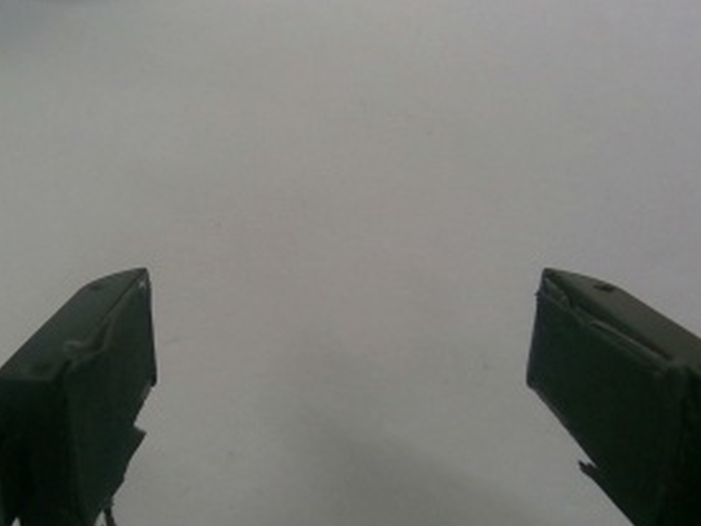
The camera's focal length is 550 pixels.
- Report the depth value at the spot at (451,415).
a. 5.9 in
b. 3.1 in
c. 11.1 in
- a.
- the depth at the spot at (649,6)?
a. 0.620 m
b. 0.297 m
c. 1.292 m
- b.
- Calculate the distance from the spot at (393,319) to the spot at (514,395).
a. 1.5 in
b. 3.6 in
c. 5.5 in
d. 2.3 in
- a.
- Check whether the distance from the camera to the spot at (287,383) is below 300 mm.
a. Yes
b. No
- a.
